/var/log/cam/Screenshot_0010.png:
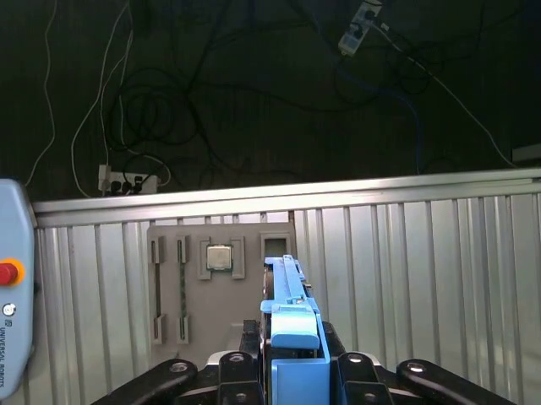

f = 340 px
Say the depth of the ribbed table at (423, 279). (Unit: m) 0.487
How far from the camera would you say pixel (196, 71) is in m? 1.310
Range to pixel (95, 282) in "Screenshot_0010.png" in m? 0.479
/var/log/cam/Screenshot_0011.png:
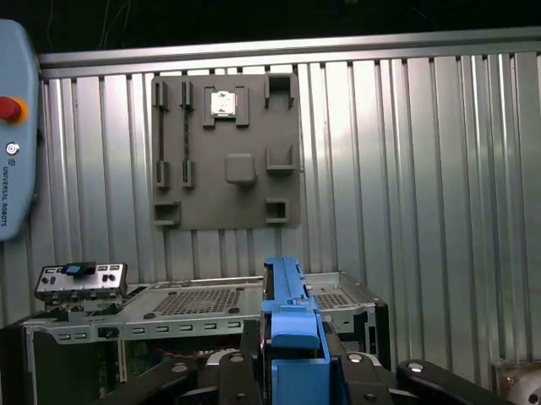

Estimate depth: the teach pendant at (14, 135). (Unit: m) 0.440
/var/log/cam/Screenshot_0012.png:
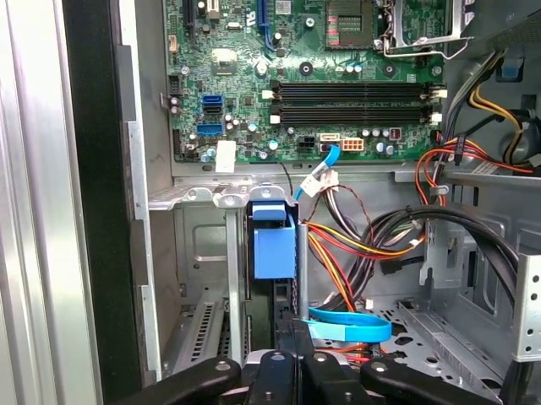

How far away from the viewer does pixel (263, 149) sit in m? 0.300
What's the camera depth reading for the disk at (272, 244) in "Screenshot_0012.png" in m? 0.170
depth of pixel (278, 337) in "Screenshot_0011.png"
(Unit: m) 0.118
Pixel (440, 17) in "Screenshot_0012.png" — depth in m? 0.292
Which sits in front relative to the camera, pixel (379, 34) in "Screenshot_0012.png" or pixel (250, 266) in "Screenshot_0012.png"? pixel (250, 266) in "Screenshot_0012.png"
